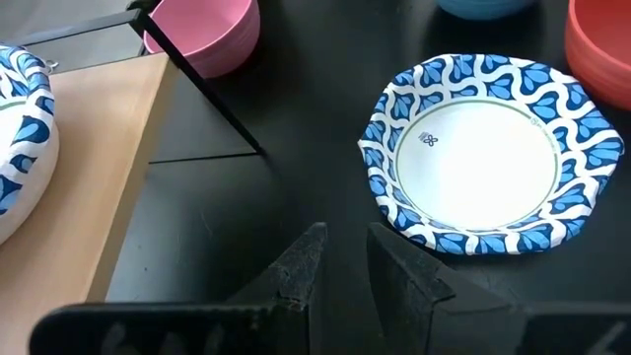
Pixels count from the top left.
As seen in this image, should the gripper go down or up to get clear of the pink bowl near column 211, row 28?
down
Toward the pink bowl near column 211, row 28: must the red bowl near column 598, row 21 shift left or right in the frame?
left
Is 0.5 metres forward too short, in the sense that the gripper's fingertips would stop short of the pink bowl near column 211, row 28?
no
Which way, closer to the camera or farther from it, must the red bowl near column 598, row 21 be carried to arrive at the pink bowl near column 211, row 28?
farther
